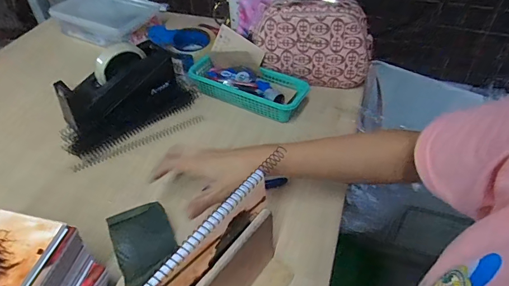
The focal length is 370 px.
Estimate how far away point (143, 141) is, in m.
0.619
